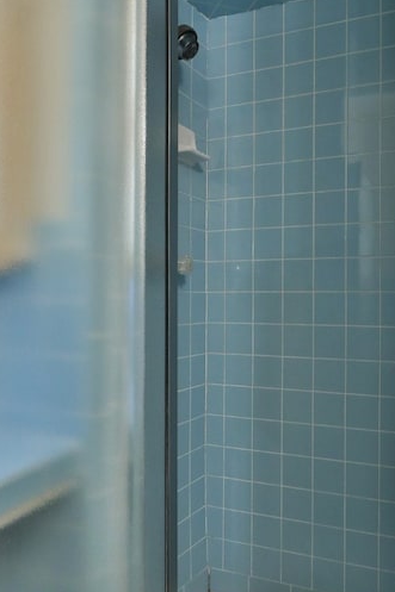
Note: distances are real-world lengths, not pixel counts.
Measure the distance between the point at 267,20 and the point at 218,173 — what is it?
591 millimetres

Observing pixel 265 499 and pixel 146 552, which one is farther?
pixel 265 499

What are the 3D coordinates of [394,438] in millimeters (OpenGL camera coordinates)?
(668, -485, -1860)

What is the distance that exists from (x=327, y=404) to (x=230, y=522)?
0.62m

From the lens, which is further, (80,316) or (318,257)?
(318,257)

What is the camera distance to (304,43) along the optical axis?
2.04m

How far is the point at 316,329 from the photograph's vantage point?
79.3 inches

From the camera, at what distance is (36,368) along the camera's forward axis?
3.20 feet

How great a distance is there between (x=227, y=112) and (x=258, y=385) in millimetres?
1052

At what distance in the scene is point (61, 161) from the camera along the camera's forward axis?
1.02 metres

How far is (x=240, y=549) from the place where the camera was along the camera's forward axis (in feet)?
7.08

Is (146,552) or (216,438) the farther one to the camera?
(216,438)

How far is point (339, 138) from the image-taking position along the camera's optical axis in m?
1.97

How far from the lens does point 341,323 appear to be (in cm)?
197

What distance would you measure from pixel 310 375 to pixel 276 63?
1163 mm

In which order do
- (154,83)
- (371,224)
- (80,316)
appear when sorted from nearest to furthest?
1. (80,316)
2. (154,83)
3. (371,224)

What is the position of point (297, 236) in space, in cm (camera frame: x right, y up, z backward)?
(37, 22, -205)

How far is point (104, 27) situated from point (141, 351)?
643mm

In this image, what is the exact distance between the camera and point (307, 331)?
2032 mm

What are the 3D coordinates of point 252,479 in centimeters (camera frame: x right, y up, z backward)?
(21, -70, -214)

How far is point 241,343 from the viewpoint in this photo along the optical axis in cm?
216

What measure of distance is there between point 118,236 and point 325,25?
1348 mm

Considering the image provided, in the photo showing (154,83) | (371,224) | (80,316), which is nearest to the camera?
(80,316)
